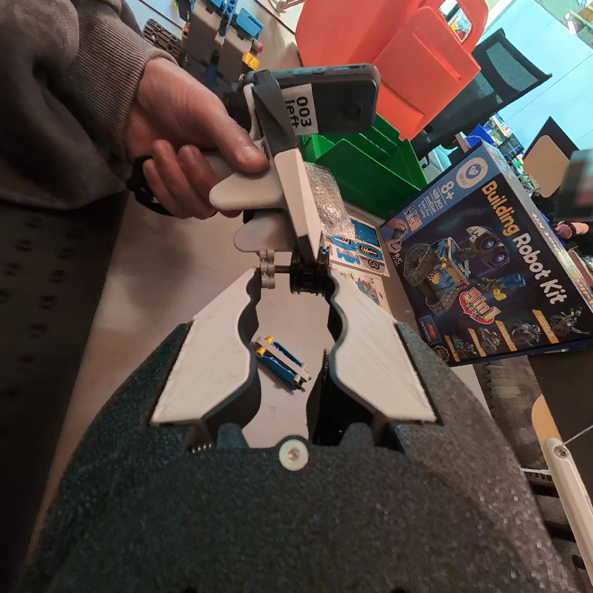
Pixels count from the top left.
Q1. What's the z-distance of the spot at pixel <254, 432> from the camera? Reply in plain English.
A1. I'd estimate 0.243 meters.

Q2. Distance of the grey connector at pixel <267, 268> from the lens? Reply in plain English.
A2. Roughly 0.141 meters.

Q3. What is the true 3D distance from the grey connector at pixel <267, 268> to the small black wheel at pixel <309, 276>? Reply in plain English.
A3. 0.024 meters or so.

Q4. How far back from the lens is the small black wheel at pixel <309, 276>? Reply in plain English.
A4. It's about 0.139 meters away.

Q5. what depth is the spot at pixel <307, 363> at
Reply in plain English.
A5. Approximately 0.311 meters.

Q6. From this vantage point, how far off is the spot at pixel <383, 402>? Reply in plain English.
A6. The depth is 0.066 meters.

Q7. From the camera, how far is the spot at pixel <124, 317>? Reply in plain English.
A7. 0.220 meters or so.

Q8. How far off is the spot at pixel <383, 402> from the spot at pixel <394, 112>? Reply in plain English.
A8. ~0.726 meters

